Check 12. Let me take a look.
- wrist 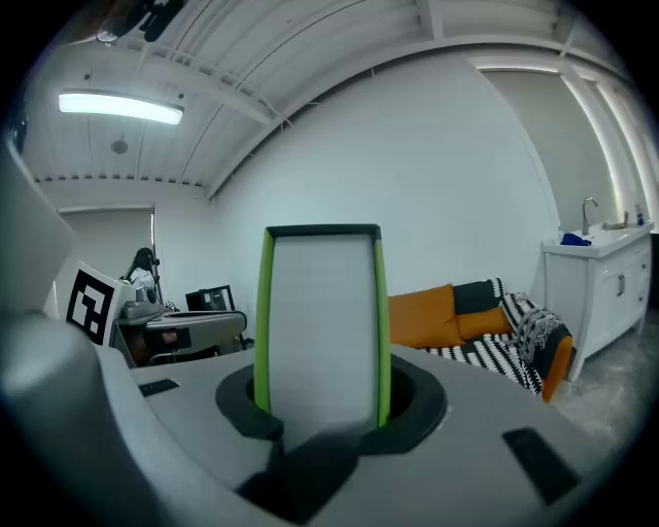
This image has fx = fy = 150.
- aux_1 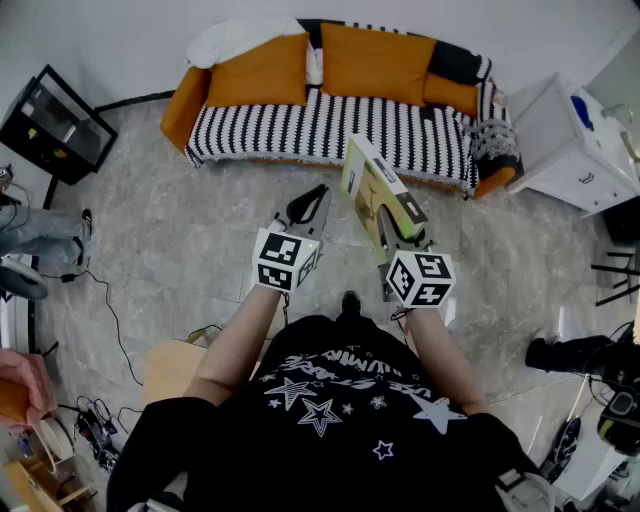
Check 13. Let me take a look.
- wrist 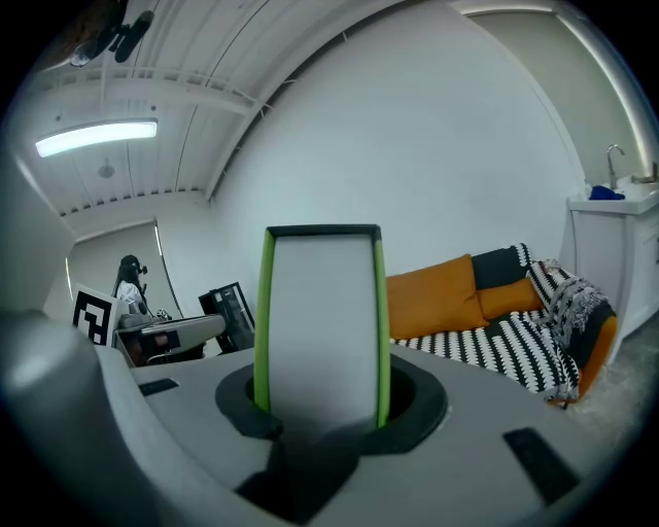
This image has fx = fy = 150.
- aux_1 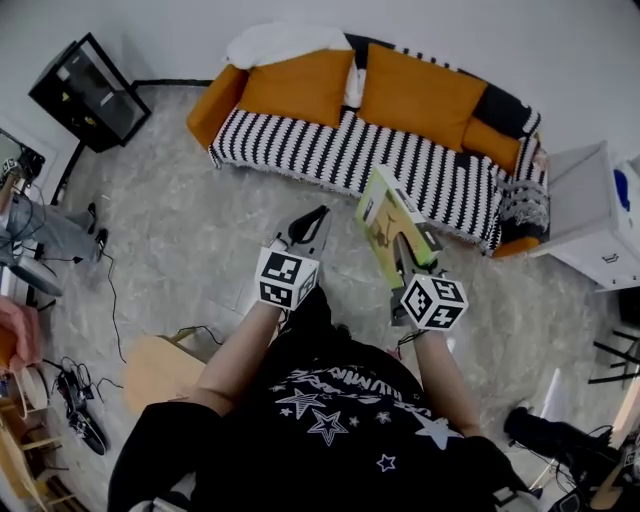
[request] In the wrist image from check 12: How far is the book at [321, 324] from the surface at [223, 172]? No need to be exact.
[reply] 268 cm
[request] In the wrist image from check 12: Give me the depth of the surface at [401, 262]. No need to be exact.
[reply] 104 cm
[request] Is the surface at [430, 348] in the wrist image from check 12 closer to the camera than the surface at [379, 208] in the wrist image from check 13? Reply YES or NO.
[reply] YES
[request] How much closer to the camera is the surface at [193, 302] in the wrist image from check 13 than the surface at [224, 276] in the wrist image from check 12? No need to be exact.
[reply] 44 cm
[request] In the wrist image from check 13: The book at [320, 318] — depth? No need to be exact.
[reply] 6 cm
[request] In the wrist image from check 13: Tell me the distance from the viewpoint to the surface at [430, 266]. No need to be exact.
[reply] 79 cm
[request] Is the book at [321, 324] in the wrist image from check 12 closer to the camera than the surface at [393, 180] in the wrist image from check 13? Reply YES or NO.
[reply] YES
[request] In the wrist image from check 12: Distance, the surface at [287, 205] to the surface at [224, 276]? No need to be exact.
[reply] 170 cm
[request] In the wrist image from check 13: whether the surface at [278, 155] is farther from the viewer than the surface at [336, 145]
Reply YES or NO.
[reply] YES
